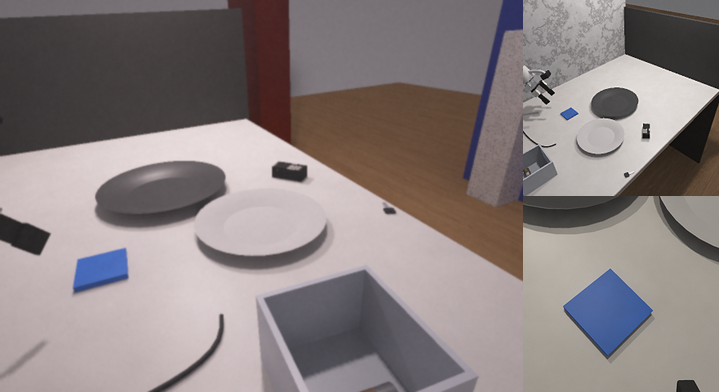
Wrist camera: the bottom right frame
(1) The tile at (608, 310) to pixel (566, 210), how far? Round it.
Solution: They're about 15 centimetres apart.
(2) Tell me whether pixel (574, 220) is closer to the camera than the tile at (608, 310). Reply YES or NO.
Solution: NO.
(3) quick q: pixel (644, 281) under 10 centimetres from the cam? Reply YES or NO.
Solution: NO.
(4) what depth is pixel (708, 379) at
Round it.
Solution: Maybe 22 centimetres.
